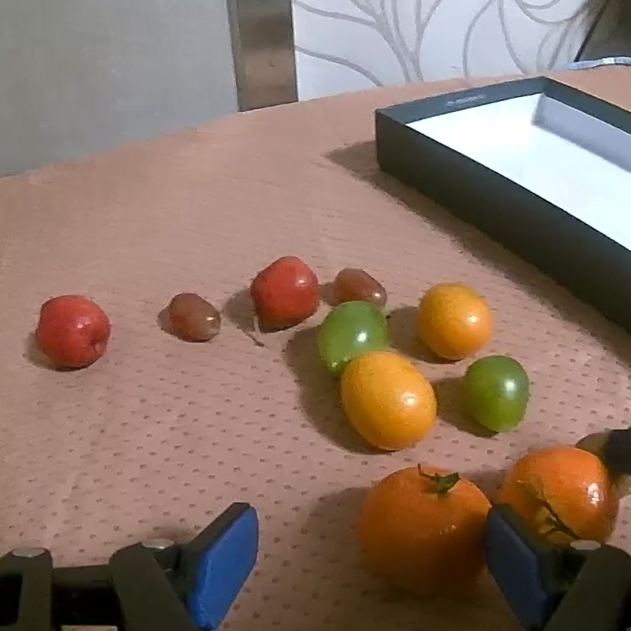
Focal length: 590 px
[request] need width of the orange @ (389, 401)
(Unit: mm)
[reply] About 37 mm.
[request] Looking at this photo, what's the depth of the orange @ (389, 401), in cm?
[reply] About 20.6 cm.
